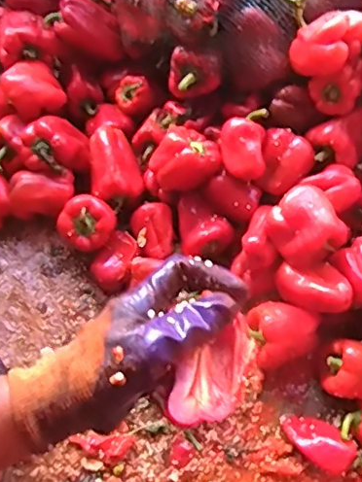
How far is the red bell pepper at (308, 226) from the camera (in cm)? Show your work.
Edge pixels: (283, 196), (324, 258)
True size ~ 10.8 cm
Apparent size = sqrt((324 - 283)**2 + (258 - 196)**2) = 74 px
Focal length ~ 550 px
Depth = focal length * true size / apparent size = 550 * 10.8 / 74 = 80.3 cm
